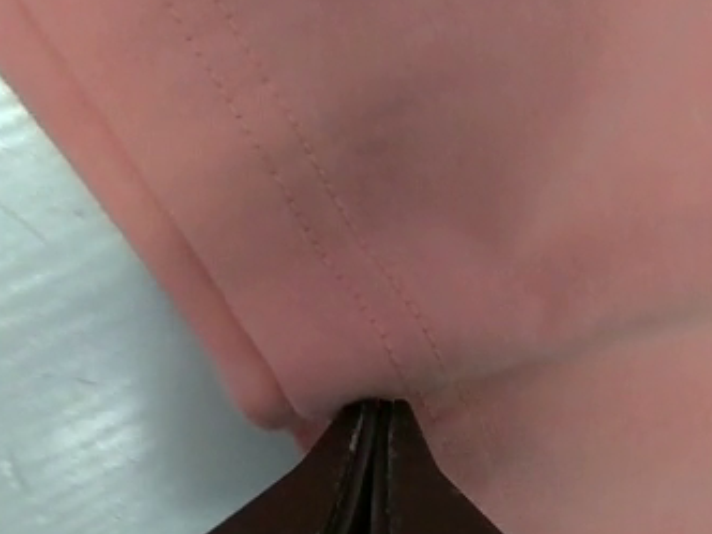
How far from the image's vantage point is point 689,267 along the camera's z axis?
14.4 centimetres

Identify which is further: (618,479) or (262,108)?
(618,479)

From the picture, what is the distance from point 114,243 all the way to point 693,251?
0.320ft

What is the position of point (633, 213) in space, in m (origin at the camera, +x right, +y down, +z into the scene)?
(0.047, -0.009, 0.140)

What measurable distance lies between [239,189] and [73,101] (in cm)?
2.7

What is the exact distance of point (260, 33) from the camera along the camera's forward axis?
5.01 inches

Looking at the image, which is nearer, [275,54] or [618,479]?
[275,54]

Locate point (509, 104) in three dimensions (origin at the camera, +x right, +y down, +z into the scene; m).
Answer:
(0.024, -0.026, 0.134)

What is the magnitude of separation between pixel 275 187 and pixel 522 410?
5.9 cm

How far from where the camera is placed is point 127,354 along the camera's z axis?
0.467 ft

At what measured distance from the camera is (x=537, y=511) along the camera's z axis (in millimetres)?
155

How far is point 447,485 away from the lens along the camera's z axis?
0.325 feet

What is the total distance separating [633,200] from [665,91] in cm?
1.9

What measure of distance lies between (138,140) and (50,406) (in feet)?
0.158

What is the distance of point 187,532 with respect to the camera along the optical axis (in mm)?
153

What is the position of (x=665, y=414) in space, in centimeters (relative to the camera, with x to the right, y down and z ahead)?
(5.8, 2.8, 15.2)

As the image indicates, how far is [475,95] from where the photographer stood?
5.24 inches

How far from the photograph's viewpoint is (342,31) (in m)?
0.129

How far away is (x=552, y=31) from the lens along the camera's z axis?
0.132m

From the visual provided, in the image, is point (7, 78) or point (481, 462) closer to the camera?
point (7, 78)

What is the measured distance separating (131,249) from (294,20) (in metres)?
0.044
